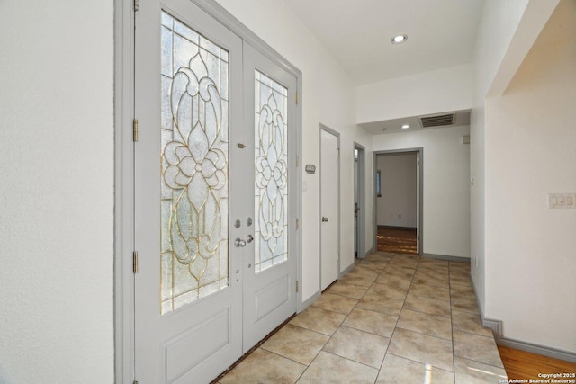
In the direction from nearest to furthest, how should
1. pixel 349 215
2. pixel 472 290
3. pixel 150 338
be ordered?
pixel 150 338 < pixel 472 290 < pixel 349 215

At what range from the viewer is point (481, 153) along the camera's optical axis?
288cm

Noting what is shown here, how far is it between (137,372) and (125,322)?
294mm

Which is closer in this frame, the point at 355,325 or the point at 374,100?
the point at 355,325

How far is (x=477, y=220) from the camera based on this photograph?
126 inches

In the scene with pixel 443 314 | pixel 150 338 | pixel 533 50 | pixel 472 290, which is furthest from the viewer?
pixel 472 290

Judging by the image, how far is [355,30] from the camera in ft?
10.1

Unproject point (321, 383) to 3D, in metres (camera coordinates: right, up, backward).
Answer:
(0.23, -1.31, -1.82)

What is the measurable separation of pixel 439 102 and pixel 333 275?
309 cm

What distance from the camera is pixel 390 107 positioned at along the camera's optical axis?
446 centimetres

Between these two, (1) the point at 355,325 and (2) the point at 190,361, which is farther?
(1) the point at 355,325

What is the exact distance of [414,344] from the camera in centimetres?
229

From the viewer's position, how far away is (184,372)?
1.62m

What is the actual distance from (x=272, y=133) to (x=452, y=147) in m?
4.09

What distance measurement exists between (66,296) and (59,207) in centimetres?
37

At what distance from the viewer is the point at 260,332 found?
229 centimetres

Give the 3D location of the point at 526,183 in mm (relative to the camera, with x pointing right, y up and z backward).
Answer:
(2177, 74, -2432)

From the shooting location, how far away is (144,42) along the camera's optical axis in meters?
1.39

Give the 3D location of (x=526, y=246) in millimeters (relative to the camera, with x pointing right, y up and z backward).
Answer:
(2178, -502, -2434)

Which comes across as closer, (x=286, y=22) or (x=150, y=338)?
(x=150, y=338)

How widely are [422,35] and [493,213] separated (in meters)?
2.21

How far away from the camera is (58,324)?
1094mm

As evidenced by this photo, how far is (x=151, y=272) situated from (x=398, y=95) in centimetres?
444
